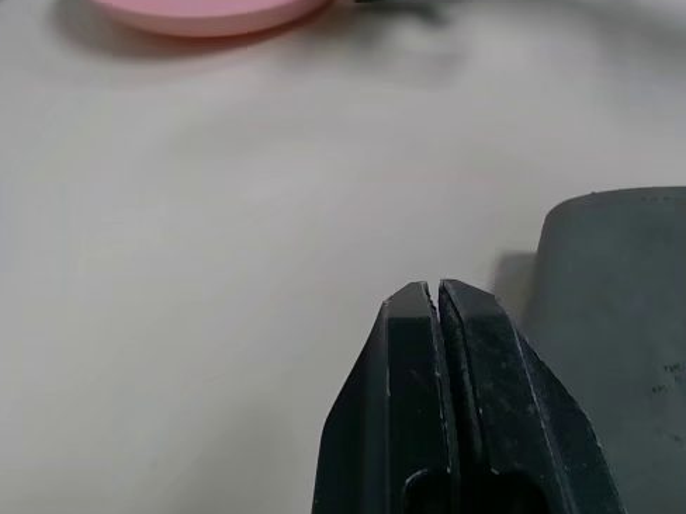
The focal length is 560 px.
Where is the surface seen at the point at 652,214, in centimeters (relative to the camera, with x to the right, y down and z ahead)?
(10.1, -1.4, 17.3)

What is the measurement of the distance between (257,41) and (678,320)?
277mm

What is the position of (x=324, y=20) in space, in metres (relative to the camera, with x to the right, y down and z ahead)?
(-0.011, -0.144, 0.335)

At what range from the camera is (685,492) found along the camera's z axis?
0.399ft

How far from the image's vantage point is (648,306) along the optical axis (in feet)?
0.51

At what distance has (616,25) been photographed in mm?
292

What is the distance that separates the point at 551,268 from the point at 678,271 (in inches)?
1.45

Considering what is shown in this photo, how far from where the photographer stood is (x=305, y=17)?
0.34 meters

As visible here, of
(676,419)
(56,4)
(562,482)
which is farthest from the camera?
(56,4)

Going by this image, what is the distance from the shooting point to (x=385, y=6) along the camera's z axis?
13.09 inches

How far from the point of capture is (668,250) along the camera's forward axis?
16.4 cm

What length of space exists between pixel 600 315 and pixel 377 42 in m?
0.21

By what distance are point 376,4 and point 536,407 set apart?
32.3cm

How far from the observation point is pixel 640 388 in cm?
14.0

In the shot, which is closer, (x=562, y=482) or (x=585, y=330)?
(x=562, y=482)

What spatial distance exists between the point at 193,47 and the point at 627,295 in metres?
0.29

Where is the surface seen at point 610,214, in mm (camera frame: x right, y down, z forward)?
(89, -14, 178)

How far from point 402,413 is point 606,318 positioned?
116 mm

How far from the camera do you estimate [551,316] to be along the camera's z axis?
0.530 ft

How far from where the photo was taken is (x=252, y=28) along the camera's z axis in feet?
1.09

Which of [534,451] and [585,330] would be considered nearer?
[534,451]

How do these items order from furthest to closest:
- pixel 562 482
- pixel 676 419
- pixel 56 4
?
pixel 56 4
pixel 676 419
pixel 562 482
